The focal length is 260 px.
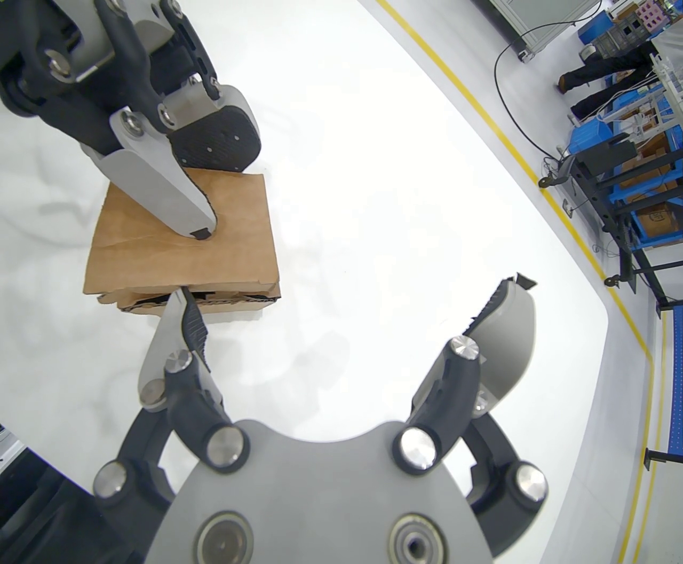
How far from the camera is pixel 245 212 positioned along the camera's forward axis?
0.147 meters

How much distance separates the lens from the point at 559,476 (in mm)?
343

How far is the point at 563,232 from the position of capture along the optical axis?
65.64 inches

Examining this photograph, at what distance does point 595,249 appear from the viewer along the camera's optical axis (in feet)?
5.991

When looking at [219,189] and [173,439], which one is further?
[173,439]

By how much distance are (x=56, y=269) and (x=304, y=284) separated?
0.620ft

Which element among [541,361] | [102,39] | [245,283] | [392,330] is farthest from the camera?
[541,361]

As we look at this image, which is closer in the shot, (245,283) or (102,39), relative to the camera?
(102,39)

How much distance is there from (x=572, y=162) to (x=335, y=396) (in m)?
2.370

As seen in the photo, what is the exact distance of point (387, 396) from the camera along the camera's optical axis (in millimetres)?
260

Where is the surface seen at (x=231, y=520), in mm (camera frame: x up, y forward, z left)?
(-46, 45, 18)

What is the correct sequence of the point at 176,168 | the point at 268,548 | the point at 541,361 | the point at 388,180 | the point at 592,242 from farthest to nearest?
the point at 592,242
the point at 541,361
the point at 388,180
the point at 176,168
the point at 268,548

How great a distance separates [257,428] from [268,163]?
0.245 m

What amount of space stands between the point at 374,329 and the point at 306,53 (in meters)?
0.331

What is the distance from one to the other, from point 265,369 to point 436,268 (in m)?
0.226

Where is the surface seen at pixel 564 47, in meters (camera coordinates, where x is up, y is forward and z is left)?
(2.686, 2.656, -2.834)

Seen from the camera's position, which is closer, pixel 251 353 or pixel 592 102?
pixel 251 353

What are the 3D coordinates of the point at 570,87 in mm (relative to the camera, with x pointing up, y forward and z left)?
(1789, 2206, -2352)

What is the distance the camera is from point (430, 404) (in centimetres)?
6.9

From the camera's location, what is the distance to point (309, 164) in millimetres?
271

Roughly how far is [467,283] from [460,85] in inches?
73.23

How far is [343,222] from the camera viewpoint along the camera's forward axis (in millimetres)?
275

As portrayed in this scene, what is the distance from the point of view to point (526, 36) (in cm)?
203.3
